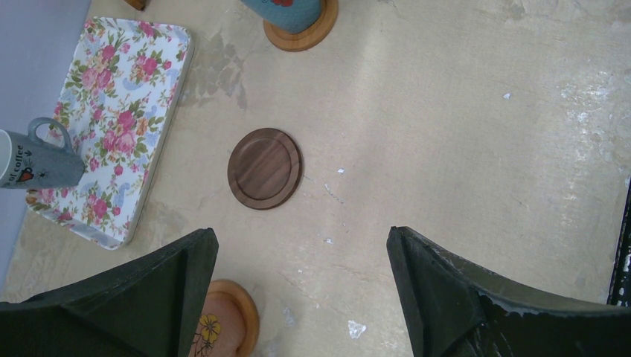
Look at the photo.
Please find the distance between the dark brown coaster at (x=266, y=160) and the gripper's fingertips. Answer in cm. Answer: 21.2 centimeters
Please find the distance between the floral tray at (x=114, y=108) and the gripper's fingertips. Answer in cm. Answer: 42.4 centimeters
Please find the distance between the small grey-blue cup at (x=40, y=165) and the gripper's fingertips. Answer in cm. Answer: 41.1 centimeters
